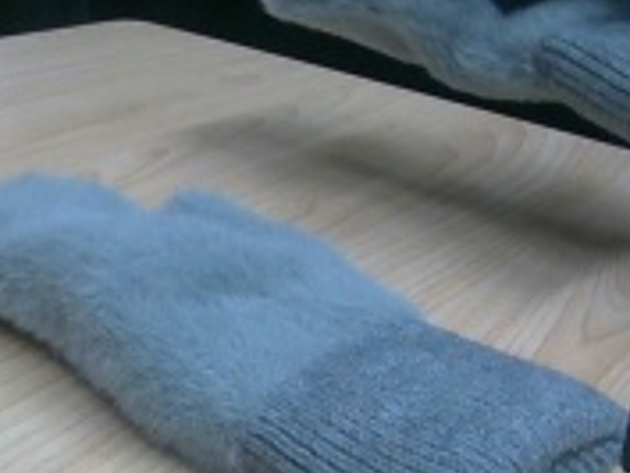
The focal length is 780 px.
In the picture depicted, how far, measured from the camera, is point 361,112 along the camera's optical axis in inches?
20.17

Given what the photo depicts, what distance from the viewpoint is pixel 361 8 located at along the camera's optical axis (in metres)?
0.349

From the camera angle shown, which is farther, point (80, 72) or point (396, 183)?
point (80, 72)

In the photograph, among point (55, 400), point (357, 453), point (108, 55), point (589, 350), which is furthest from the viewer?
point (108, 55)

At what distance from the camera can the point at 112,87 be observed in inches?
19.59

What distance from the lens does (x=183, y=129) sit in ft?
1.435

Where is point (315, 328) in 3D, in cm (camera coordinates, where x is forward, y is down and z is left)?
(21.7, 2.6, 0.1)

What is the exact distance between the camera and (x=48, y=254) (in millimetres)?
225

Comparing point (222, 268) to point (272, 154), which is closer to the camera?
point (222, 268)

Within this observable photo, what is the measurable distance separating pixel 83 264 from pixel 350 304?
0.262 feet

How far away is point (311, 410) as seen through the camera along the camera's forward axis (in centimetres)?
18.4

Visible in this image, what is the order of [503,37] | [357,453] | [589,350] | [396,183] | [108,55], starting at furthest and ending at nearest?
[108,55]
[396,183]
[503,37]
[589,350]
[357,453]

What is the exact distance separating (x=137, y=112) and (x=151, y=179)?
104 mm

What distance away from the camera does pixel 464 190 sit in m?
0.408

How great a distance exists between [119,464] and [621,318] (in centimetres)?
19.9

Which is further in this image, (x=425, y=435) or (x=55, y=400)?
(x=55, y=400)

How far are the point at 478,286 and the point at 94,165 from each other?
190mm

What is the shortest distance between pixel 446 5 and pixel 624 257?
0.435 ft

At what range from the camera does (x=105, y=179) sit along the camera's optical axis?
35.7cm

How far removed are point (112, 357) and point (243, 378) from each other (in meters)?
0.040

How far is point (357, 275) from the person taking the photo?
0.252 m

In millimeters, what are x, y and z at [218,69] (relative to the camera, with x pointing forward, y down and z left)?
(565, -120, 71)

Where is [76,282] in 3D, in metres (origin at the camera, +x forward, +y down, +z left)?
(0.212, 0.013, 0.068)
